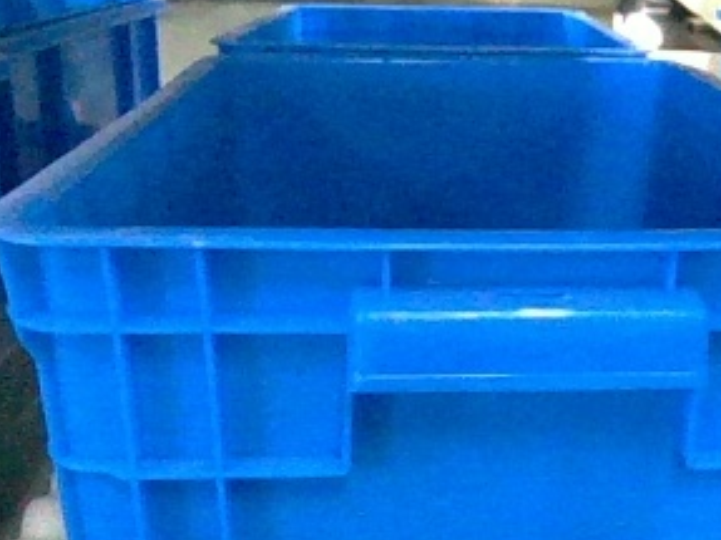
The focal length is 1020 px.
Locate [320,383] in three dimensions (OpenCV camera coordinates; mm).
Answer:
(-12, 34, 306)

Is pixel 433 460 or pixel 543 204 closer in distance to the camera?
pixel 433 460

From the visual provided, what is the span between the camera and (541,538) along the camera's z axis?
12.93 inches

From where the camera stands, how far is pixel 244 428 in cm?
31.4

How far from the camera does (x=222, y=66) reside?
2.208ft

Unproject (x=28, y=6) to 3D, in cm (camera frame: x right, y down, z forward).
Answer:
(-24.2, -19.4, 79.1)

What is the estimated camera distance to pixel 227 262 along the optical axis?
29.4 centimetres

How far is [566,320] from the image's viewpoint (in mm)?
282

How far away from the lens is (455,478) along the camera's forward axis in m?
0.32

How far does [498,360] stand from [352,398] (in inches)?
1.85

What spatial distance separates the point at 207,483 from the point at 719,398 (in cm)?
16.2

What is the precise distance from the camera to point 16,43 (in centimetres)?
73.8

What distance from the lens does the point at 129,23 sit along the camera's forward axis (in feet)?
3.31

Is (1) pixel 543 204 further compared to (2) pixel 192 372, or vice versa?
(1) pixel 543 204

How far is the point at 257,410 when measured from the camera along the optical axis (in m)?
0.31

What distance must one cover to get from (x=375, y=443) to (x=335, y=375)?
0.090 feet

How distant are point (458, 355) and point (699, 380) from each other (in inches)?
2.81

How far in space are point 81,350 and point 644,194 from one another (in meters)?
0.48

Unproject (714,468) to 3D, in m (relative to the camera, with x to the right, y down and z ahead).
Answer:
(0.112, 0.063, 0.310)

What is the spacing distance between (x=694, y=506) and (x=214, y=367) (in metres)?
0.16

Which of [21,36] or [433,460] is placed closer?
[433,460]
